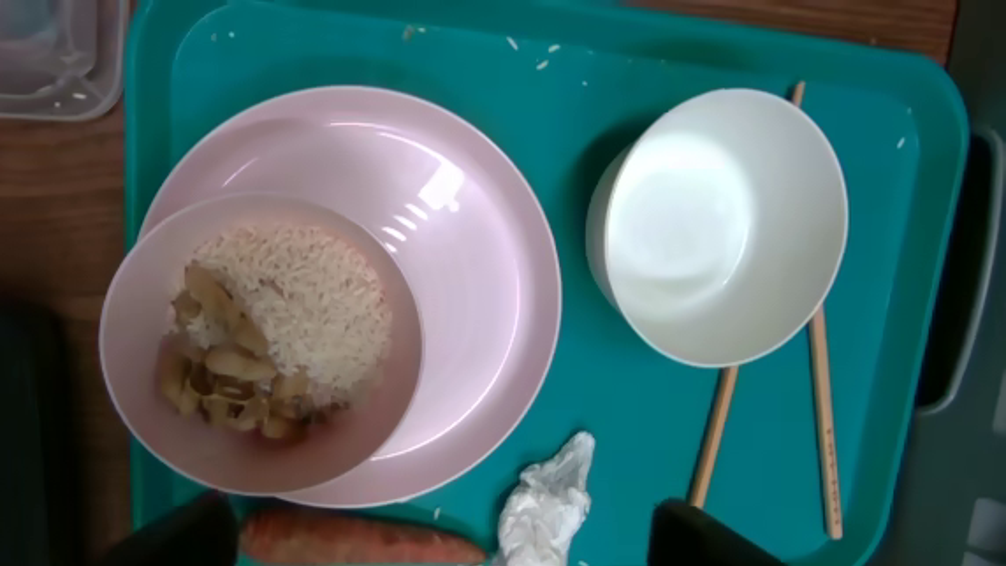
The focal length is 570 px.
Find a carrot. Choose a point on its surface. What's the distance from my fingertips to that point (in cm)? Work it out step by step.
Where the fingertips would meet: at (439, 520), depth ≈ 9.5 cm
Carrot: at (292, 536), depth ≈ 25.8 cm
Forward = object depth - fingertip depth = 25.8 - 9.5 = 16.3 cm
Right of the fingertips ≈ -6.8 cm
Down from the fingertips ≈ 6.5 cm
Straight-line distance = √(forward² + right² + down²) = √(16.3² + (-6.8)² + 6.5²) = 18.8 cm
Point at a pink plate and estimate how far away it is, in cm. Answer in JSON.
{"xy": [350, 148], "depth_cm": 25.1}
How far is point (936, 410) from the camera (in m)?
0.31
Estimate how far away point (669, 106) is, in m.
0.28
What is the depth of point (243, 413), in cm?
23.7
